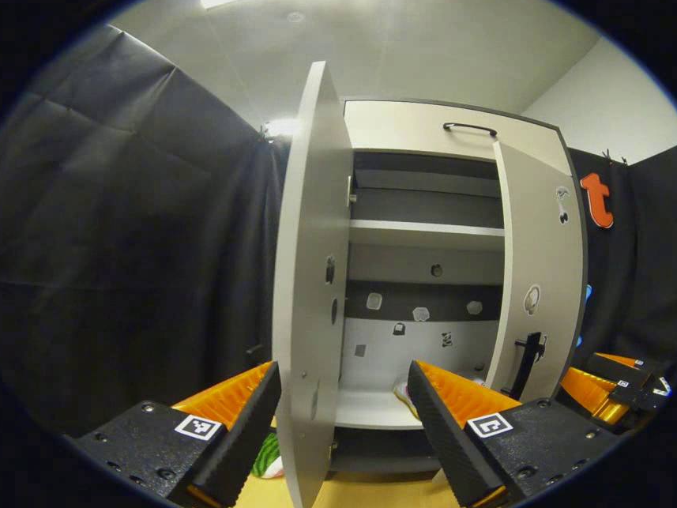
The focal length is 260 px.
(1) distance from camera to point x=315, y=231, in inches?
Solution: 8.3 in
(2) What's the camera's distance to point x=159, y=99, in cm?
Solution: 39.9 cm
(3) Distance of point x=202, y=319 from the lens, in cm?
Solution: 65.3 cm
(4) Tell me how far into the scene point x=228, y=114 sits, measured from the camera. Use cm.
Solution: 70.7 cm
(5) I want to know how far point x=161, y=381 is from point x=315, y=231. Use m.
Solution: 0.642 m
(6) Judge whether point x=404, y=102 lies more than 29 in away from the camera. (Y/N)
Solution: N
